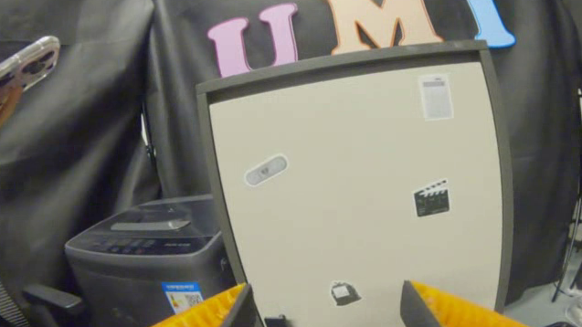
- I'd like the distance from the camera to the dark grey top-loading washing machine at pixel (149, 264).
- Approximately 14.7 inches
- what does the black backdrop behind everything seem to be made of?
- it looks like some kind of draped fabric.
- Which of pixel (264, 202) and pixel (536, 97) is at the front, depth-wise?
- Pixel (264, 202)
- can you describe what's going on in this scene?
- a large pale panel with a dark frame stands in the middle, with a few small pictures stuck on it and big colourful letters above. a dark grey machine sits to its left, and black sheeting hangs behind everything. yellow and black gripper fingers poke in at the bottom.
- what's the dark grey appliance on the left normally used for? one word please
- laundry
- From this vantage point, how far off is the point at pixel (359, 228)?
- Approximately 10.8 inches
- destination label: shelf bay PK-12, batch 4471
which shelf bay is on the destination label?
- the label says shelf bay PK-12.
- Estimate the distance from the camera to pixel (112, 237).
- Approximately 18.9 inches
